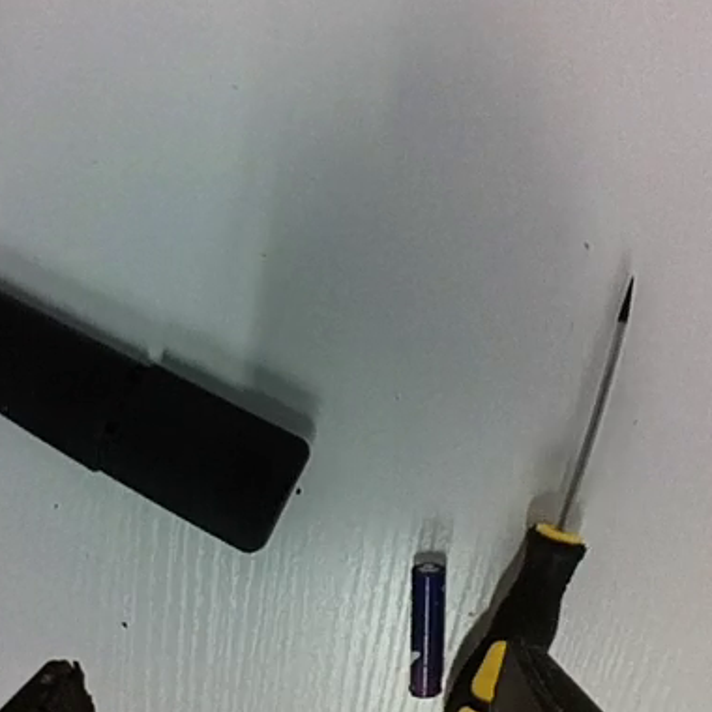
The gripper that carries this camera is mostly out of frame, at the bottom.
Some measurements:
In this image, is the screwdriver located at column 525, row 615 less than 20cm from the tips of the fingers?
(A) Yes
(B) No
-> (A)
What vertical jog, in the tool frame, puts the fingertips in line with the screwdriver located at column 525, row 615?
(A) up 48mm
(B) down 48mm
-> (B)
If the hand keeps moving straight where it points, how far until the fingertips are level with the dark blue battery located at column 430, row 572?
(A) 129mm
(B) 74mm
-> (B)
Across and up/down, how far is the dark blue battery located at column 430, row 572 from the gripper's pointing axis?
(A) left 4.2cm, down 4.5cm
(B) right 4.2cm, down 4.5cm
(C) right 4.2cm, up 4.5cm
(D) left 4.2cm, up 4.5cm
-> (B)
